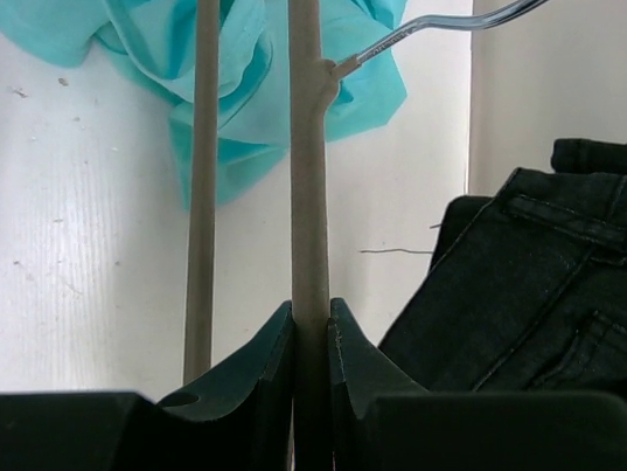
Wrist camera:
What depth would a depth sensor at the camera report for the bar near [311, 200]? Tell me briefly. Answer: 12.7 cm or so.
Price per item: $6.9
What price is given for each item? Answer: The price given is $6.9 per item.
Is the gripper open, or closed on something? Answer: Closed on something
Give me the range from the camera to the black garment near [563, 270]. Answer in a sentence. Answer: It's 18.6 cm away.
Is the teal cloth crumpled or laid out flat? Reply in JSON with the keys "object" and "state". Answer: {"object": "teal cloth", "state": "crumpled"}
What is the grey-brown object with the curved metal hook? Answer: It looks like a clothes hanger.
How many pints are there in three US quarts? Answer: 6 pints
